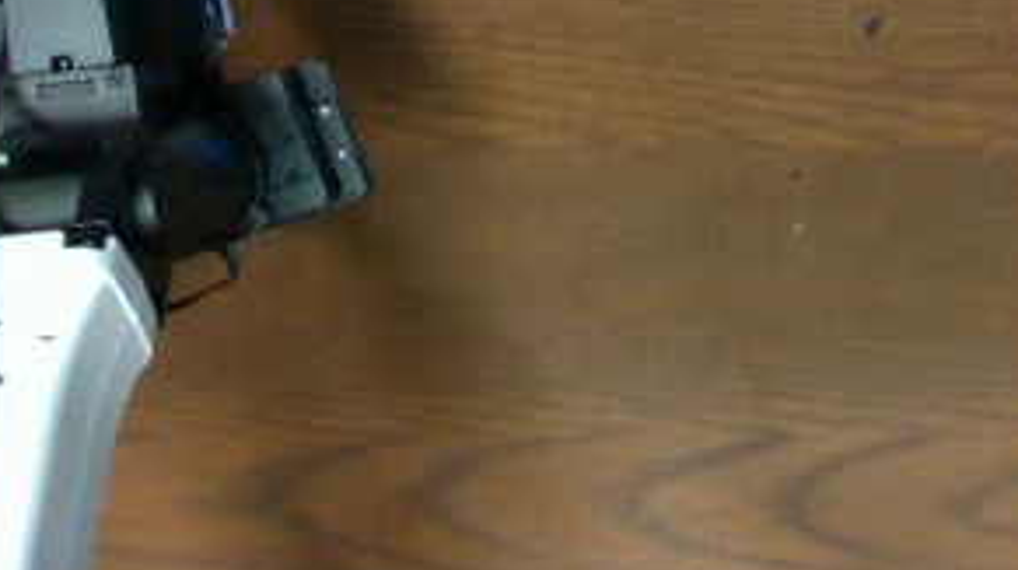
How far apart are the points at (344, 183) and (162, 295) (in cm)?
17.5
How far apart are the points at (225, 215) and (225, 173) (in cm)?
1.9
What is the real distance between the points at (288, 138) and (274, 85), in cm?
2.4
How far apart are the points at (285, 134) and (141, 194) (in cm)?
16.7
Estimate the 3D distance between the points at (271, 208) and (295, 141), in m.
0.033
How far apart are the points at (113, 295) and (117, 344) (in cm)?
1.7
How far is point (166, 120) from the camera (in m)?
0.667
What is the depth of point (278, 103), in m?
0.714
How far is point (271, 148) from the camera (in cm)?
71.7
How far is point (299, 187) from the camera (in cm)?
71.9
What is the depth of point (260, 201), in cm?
72.1
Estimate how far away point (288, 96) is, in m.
0.713
